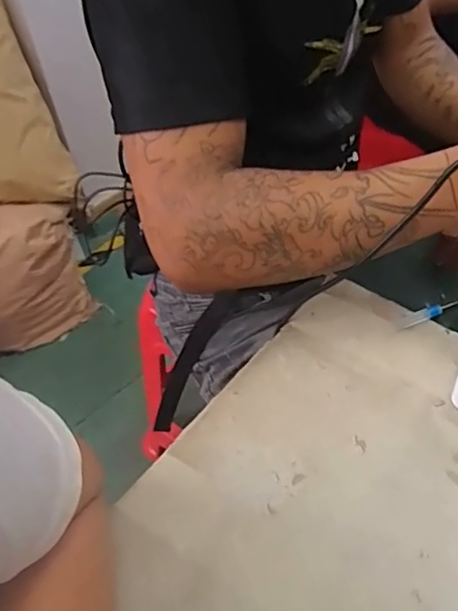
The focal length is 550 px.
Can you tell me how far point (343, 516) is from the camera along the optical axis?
0.374 meters

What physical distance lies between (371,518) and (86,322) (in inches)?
49.08

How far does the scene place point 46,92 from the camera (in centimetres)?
137.9

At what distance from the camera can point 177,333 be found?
0.757 metres

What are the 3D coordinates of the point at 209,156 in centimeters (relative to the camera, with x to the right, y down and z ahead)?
(-1.1, -10.6, 43.4)

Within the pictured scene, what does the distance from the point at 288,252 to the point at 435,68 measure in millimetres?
403

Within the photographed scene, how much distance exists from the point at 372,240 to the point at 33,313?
113.1 centimetres

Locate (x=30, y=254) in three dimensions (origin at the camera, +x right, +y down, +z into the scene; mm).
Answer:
(-428, -100, 1322)

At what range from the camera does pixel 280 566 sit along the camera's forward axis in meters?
0.353

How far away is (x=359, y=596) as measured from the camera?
33.4 cm

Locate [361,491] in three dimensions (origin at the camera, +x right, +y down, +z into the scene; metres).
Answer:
(0.100, 0.140, 0.385)

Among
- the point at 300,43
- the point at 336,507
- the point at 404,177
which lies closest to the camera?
the point at 336,507

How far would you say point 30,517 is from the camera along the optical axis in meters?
0.255

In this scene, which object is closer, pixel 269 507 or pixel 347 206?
pixel 269 507

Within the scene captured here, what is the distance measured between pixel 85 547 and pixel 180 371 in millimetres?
417

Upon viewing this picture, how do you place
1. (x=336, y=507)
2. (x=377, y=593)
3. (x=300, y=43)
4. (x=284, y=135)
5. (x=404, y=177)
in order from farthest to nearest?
(x=284, y=135), (x=300, y=43), (x=404, y=177), (x=336, y=507), (x=377, y=593)

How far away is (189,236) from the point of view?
17.64 inches

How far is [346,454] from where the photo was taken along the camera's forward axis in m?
0.408

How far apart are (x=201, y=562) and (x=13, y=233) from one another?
1081 mm

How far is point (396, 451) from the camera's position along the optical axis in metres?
0.407

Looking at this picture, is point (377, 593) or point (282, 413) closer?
point (377, 593)

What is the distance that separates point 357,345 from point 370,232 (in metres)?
0.110

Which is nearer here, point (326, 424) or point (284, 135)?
point (326, 424)
